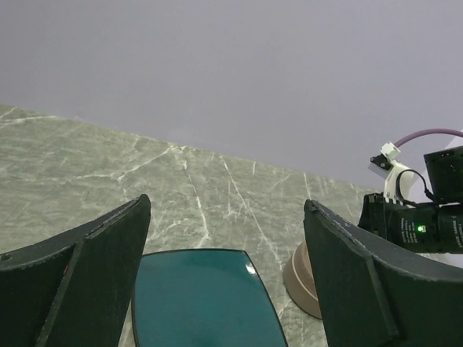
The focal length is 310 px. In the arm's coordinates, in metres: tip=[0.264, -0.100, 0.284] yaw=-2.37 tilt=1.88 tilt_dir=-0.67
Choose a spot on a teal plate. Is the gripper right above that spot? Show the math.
Teal plate: at (202, 301)
Spot straight below the gripper: below the image
Error right in the image ≈ 0.063 m
Error up in the image ≈ 0.129 m
Image right, in the arm's axes = (cos(yaw), sin(yaw)) = (cos(-2.37), sin(-2.37)) = (-0.717, -0.697)
Image up, in the arm's axes = (-sin(yaw), cos(yaw)) = (0.697, -0.717)
Move = error right · image right + error up · image up = 0.063 · (-0.717, -0.697) + 0.129 · (0.697, -0.717) = (0.045, -0.136) m
Goal = tip + move = (0.264, -0.100) + (0.045, -0.136) = (0.309, -0.236) m
Length of the move = √(0.045² + (-0.136)²) = 0.143 m
Lined up (within 0.02 m)? 0.143 ≥ 0.02, so no
